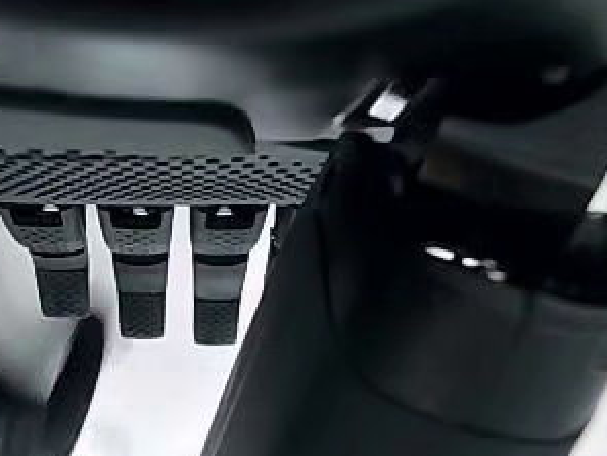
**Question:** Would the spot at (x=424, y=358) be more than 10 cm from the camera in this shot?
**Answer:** No

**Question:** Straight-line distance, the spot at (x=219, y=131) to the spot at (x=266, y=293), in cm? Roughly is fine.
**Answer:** 2

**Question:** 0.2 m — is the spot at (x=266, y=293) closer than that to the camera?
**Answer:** Yes

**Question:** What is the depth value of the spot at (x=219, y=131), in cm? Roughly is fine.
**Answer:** 7

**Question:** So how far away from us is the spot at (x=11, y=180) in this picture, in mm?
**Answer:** 86

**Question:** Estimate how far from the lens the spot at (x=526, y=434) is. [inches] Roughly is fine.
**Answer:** 3

